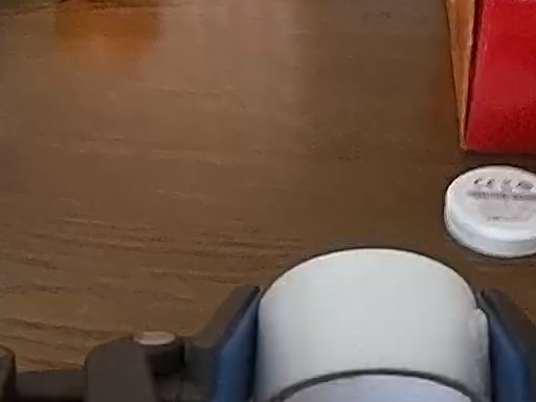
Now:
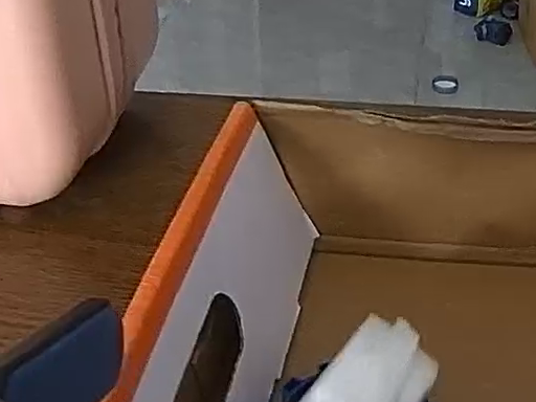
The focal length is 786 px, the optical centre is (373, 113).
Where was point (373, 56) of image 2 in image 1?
hidden
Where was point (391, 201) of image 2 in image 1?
out of view
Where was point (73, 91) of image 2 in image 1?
out of view
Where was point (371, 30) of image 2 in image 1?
out of view
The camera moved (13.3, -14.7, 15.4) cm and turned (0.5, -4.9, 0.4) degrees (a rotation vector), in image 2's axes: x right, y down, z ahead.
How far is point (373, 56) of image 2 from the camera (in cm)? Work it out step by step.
In image 1: hidden, so can't triangulate
Estimated depth: about 223.9 cm
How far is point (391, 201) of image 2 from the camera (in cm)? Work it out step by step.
In image 1: out of view, so can't triangulate
Estimated depth: about 31.3 cm
